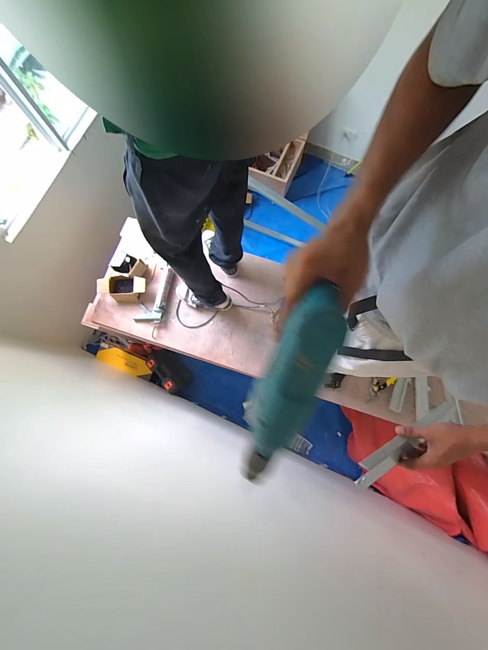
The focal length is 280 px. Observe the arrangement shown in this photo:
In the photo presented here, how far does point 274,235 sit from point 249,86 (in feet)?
5.564

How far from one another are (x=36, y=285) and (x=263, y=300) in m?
1.818

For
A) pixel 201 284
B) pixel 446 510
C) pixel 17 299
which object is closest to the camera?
pixel 201 284

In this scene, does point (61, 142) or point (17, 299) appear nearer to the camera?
point (61, 142)

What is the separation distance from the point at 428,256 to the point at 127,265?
1.427m

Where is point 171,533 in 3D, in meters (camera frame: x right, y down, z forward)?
(-0.225, 0.650, 0.880)

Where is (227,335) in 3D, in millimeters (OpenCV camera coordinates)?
(-86, 56, 1450)

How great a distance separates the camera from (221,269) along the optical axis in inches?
60.75

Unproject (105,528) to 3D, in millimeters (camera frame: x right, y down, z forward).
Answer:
(-417, 614, 850)

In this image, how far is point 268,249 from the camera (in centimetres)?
230.1

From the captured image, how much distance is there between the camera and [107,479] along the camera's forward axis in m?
0.994

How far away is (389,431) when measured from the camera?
5.420 ft

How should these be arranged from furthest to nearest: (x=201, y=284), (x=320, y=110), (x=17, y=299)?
(x=17, y=299) > (x=201, y=284) > (x=320, y=110)

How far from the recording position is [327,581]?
71.7 cm

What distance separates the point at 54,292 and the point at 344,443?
2.507 metres

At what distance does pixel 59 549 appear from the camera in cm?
77.3

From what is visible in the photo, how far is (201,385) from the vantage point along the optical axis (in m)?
2.035

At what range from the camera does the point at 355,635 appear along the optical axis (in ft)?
1.900

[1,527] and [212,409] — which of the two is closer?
[1,527]

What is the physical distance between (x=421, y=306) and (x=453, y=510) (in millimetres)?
1857

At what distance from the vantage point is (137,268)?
1484 mm

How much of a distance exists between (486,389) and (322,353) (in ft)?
0.799

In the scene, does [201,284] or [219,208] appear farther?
[201,284]
